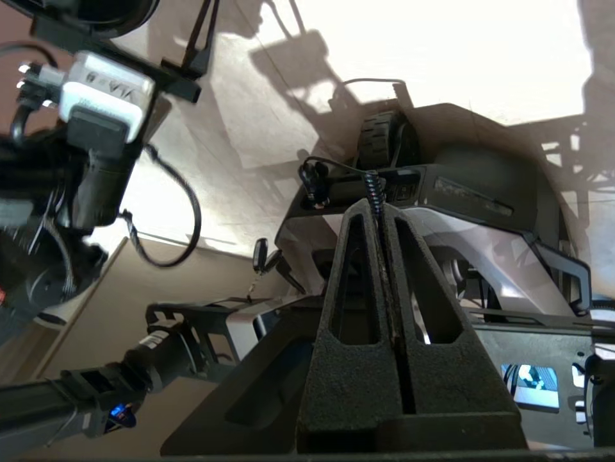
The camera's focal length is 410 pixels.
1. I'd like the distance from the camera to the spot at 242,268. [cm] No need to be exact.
140 centimetres
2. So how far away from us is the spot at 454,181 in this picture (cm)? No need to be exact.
56 centimetres
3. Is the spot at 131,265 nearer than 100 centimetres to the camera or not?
no
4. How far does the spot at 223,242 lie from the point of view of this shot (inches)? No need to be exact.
55 inches
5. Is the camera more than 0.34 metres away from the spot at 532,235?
yes
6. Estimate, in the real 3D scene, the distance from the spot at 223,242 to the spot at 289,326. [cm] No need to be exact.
89 centimetres
